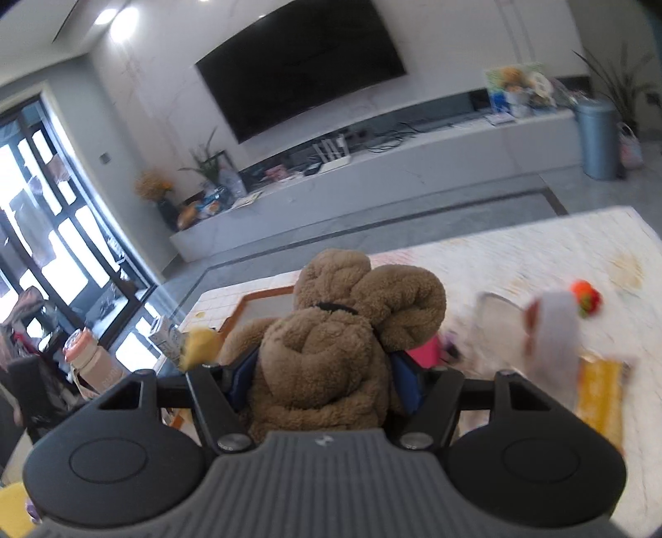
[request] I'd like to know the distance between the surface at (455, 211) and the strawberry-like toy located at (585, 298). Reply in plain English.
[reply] The real-world distance between the surface at (455, 211) and the strawberry-like toy located at (585, 298) is approximately 1.2 metres.
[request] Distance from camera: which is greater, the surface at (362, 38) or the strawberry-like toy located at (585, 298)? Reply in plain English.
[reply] Comparing the strawberry-like toy located at (585, 298) and the surface at (362, 38), the more distant object is the surface at (362, 38).
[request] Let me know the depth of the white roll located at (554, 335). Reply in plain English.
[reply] The white roll located at (554, 335) lies at roughly 0.3 metres from the camera.
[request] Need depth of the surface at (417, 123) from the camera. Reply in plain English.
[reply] The estimated depth of the surface at (417, 123) from the camera is 1.7 metres.
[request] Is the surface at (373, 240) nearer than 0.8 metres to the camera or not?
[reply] no
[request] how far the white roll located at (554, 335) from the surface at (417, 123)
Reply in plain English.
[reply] The distance from the white roll located at (554, 335) to the surface at (417, 123) is 1.7 metres.
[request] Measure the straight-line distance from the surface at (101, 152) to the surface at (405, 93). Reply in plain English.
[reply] The surface at (101, 152) and the surface at (405, 93) sit about 2.5 metres from each other.
